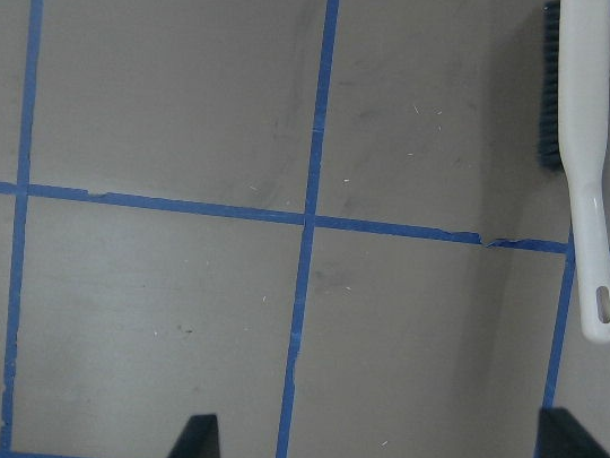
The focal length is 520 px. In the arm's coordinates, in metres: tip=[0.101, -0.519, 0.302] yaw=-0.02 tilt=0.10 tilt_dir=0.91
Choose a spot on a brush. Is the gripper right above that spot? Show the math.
Brush: at (575, 97)
Spot straight below the gripper: (332, 291)
Offset right in the picture ≈ 0.189 m
Offset up in the picture ≈ 0.153 m
Picture right, in the arm's axes = (cos(yaw), sin(yaw)) = (cos(-0.02), sin(-0.02)) = (1.000, -0.020)
Picture up, in the arm's axes = (-sin(yaw), cos(yaw)) = (0.020, 1.000)
Move = offset right × picture right + offset up × picture up = 0.189 × (1.000, -0.020) + 0.153 × (0.020, 1.000) = (0.192, 0.149) m
New position = tip + move = (0.101, -0.519) + (0.192, 0.149) = (0.293, -0.370) m
Distance to move = √(0.192² + 0.149²) = 0.243 m
Lined up (within 0.02 m)? 0.243 ≥ 0.02, so no
